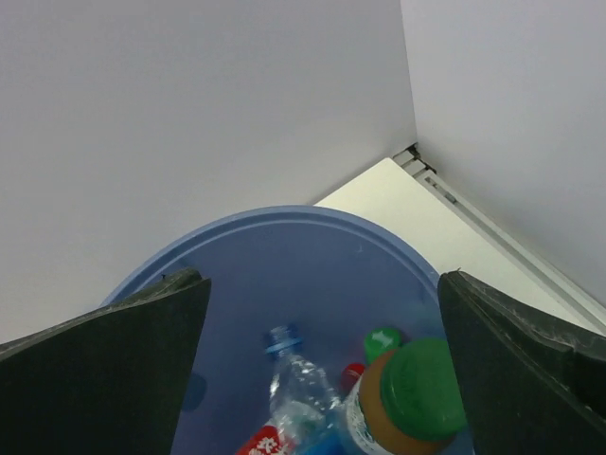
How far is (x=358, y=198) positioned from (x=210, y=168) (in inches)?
8.76

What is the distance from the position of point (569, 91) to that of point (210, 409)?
41.8 cm

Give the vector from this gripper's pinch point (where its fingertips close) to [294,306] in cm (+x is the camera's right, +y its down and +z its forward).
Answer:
(-1.4, 4.7, 19.2)

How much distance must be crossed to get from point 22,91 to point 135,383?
0.390 metres

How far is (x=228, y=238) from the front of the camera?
0.290m

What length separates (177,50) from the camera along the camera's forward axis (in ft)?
1.374

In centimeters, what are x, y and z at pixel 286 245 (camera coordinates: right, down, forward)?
(-1.1, 1.2, 29.3)

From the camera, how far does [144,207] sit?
0.515 meters

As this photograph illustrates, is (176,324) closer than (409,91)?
Yes

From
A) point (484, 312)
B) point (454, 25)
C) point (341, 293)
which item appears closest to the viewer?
point (484, 312)

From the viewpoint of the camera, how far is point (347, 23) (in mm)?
483

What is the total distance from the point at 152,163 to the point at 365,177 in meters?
0.311

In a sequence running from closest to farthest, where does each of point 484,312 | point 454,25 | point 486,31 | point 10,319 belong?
point 484,312
point 486,31
point 454,25
point 10,319

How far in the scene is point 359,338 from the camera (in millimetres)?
343

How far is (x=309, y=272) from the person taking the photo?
0.311 metres

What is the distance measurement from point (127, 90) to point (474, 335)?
1.372ft

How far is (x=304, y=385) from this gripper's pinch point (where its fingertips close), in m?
0.213

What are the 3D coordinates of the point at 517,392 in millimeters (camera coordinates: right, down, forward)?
(47, 36, 86)

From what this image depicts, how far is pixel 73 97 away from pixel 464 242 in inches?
18.37

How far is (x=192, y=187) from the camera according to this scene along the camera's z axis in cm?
52.7

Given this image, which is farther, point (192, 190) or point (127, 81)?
point (192, 190)

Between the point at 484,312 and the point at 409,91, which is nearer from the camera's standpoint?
the point at 484,312

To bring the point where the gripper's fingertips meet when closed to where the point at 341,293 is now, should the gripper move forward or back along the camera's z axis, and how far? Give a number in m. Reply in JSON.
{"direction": "forward", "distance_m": 0.171}

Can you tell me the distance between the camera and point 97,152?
1.466ft

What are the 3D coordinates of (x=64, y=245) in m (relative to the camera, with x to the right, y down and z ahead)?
(-0.277, 0.021, 0.497)

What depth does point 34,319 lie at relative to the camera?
0.543 meters

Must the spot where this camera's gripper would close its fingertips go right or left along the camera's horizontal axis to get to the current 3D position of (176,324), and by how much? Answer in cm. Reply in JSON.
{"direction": "left", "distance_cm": 4.4}
